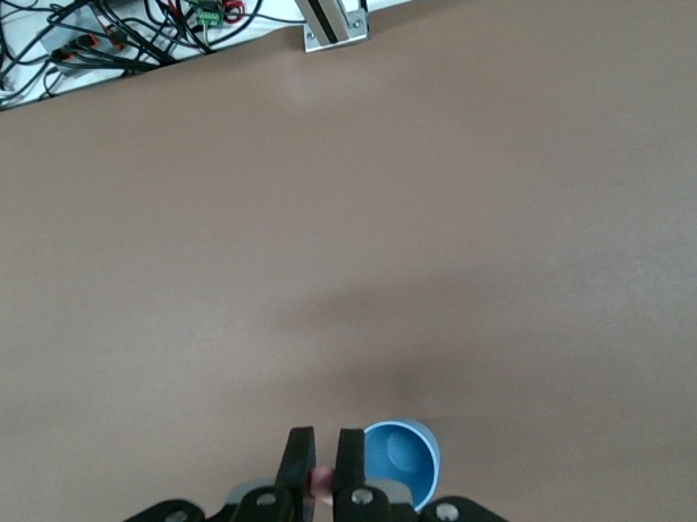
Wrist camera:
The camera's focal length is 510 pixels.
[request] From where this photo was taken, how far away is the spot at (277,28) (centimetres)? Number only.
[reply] 65.8
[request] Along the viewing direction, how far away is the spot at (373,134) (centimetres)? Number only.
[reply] 59.7
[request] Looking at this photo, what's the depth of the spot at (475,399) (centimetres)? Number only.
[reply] 51.4
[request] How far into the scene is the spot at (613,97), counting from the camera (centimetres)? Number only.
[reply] 53.0
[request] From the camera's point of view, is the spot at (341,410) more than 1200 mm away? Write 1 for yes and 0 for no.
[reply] 0
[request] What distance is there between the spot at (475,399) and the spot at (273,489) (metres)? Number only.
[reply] 0.431
